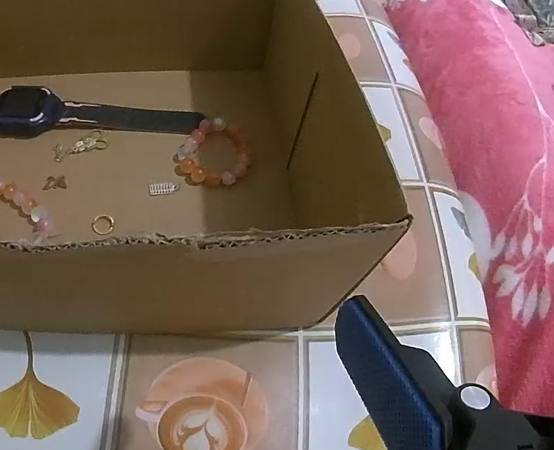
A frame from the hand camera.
What's nearer the camera in this picture, the spot at (62,60) or the point at (198,424)?
point at (198,424)

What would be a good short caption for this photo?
An open cardboard box holds a watch and some small jewellery on a patterned surface.

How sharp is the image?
Slightly soft and grainy

Let me know the depth of the small silver tag at (160,189). I need it in mm. A rough figure will do. Number only.
276

Between the small silver tag at (160,189) and the point at (198,424), what's the distance in mm? A rough figure will do. Number only.
146

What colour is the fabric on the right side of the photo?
Pink with pale markings

depth of the dark watch at (24,113)
I need it in mm. A rough figure will do. Number only.
266

